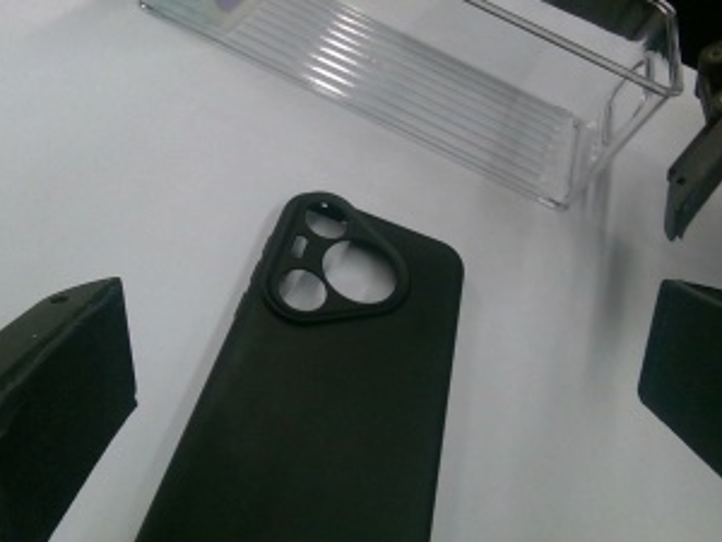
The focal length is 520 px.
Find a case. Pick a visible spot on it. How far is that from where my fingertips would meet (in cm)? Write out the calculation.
Where the fingertips would meet: at (376, 298), depth ~ 11.2 cm
Case: at (323, 398), depth ~ 16.5 cm
Forward = object depth - fingertip depth = 16.5 - 11.2 = 5.3 cm
Right of the fingertips ~ -1.2 cm
Down from the fingertips ~ 3.2 cm
Distance = sqrt(forward**2 + right**2 + down**2) = sqrt(5.3**2 + (-1.2)**2 + 3.2**2) = 6.3 cm
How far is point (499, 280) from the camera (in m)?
0.227
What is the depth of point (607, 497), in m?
0.182
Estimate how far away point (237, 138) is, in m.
0.235
